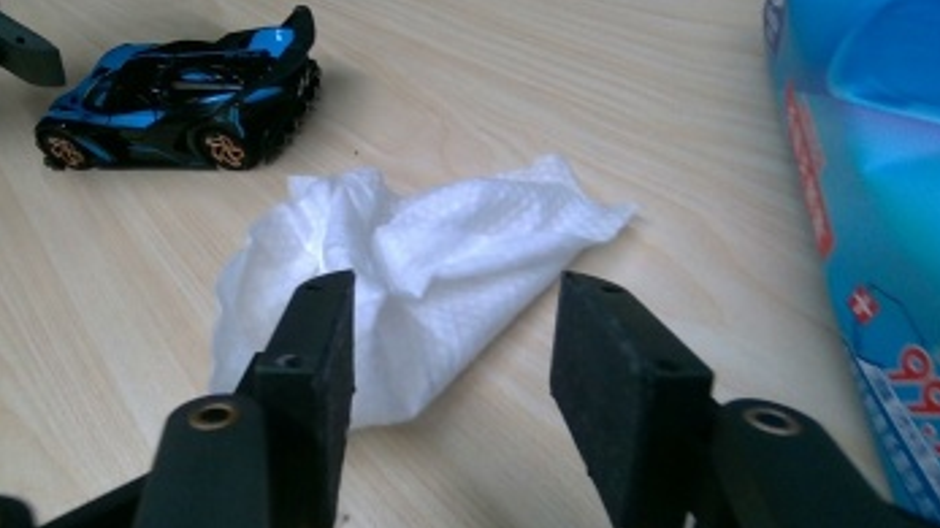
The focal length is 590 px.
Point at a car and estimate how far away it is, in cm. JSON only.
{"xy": [185, 104], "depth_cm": 23.8}
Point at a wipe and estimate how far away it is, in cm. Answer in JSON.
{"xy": [456, 253], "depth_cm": 17.2}
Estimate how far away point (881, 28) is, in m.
0.130
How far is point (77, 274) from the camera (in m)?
0.225
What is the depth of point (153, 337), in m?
0.194
